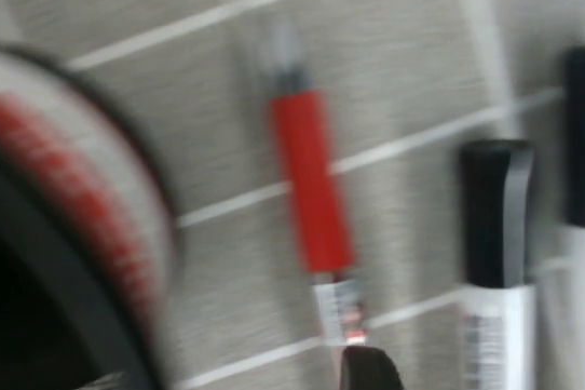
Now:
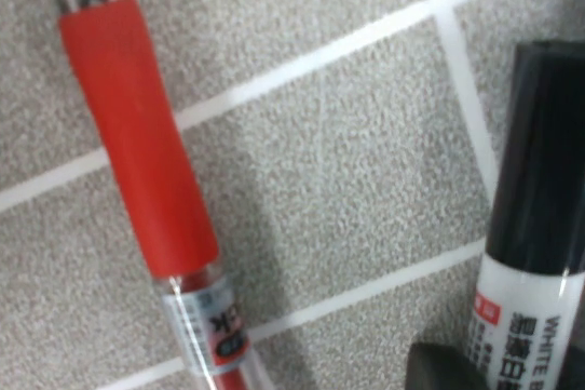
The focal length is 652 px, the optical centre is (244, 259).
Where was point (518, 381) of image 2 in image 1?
moved
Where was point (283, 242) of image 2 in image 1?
[390, 255]
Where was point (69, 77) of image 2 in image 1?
[263, 135]
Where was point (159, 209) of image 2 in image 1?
[323, 221]
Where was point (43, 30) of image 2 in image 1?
[251, 107]
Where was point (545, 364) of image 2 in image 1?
moved
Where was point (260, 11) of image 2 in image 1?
[392, 102]
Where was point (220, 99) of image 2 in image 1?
[360, 156]
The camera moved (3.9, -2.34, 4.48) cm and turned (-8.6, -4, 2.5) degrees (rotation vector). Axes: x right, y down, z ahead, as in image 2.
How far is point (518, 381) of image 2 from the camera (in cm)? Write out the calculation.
Match in image 1: it moved, so can't triangulate
Estimated depth ≈ 9.9 cm
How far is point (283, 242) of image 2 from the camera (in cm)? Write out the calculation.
Match in image 1: (390, 255)
Lens distortion: small
Corrected for the turn = (390, 255) rotated by (8.6, 4, -2.5) degrees = (438, 148)
Shift in x = 438 − 283 = 155 px
Pixels from centre = 438 − 244 = 194 px
Depth = (focal length × move right − pixels from centre × move ahead) ÷ shift = (652 × 3.9 − 194 × 4.48) ÷ 155 = (2542.8 − 869.12) ÷ 155 = 1673.68 ÷ 155 = 10.8 cm
